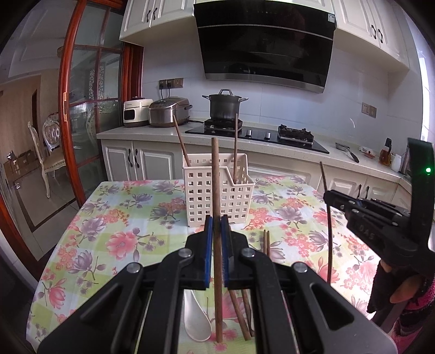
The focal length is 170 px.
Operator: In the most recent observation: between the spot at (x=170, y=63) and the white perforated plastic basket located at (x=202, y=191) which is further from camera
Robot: the spot at (x=170, y=63)
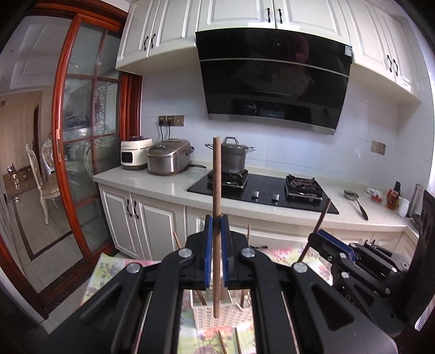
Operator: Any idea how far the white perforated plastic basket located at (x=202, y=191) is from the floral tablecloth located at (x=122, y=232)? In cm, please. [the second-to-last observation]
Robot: 21.1 cm
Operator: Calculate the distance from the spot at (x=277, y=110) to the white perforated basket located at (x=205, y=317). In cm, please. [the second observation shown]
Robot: 107.5 cm
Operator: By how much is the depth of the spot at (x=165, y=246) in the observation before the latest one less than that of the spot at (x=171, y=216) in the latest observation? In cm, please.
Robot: 56.5 cm
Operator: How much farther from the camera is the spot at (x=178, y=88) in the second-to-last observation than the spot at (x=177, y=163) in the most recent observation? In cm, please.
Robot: 22.5 cm
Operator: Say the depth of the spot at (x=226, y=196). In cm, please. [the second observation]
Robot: 81.3 cm
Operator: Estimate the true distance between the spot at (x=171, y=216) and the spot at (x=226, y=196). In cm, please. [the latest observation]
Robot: 31.8 cm
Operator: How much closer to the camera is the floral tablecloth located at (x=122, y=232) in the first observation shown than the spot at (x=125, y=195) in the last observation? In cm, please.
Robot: 61.2 cm
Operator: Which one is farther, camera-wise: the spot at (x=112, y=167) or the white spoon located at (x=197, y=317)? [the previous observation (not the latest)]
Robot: the spot at (x=112, y=167)
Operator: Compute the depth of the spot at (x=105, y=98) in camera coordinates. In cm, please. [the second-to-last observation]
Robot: 115.0 cm
